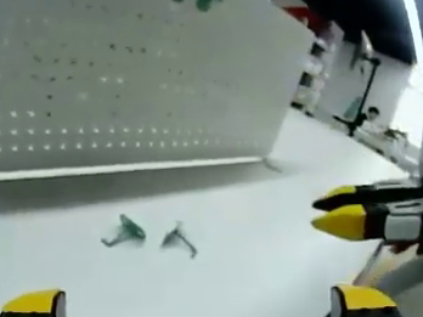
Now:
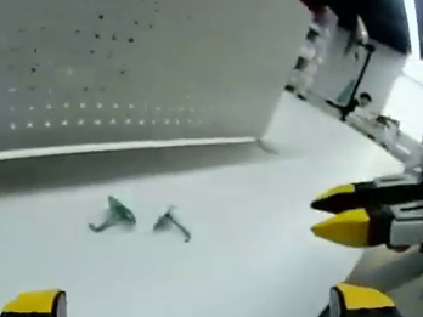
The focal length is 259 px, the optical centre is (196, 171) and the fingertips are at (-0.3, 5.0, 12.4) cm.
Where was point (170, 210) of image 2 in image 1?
[178, 226]
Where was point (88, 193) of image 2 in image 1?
[100, 211]
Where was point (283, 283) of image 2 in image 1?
[286, 294]
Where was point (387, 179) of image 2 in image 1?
[386, 182]
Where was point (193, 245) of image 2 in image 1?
[199, 261]
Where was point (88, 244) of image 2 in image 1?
[98, 258]
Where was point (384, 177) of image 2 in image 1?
[384, 181]
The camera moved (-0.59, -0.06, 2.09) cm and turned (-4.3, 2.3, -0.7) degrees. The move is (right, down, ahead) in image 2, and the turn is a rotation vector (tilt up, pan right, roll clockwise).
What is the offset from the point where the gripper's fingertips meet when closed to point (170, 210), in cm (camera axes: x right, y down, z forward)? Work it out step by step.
Same point in image 1: (178, 226)
Lens distortion: small
Corrected for the turn = (178, 226) rotated by (4.3, -2.3, 0.7) degrees = (167, 206)
Shift in y = 206 - 210 = -4 px, too small to triangulate
Depth by eye ≈ 32.4 cm
Right of the camera = (x - centre x) × depth / focal length = (170 - 196) × 32.4 / 259 = -3.3 cm
Down from the camera = (y - centre y) × depth / focal length = (210 - 171) × 32.4 / 259 = 4.9 cm
From the fingertips = (right, down, depth) - fingertips = (-3.3, 4.9, 32.4) - (-0.3, 5.0, 12.4) = (-3.0, -0.1, 20.0) cm
Between the fingers? no
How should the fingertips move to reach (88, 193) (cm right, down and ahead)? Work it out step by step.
Same point in image 1: (100, 211)
Lens distortion: small
Corrected for the turn = (100, 211) rotated by (4.3, -2.3, 0.7) degrees = (89, 191)
Shift in y = 191 - 193 = -2 px, too small to triangulate
Depth by eye ≈ 30.3 cm
Right of the camera ≈ -13.5 cm
Down from the camera ≈ 2.8 cm
From the fingertips = (right, down, depth) - fingertips = (-13.5, 2.8, 30.3) - (-0.3, 5.0, 12.4) = (-13.2, -2.2, 17.9) cm
Between the fingers? no
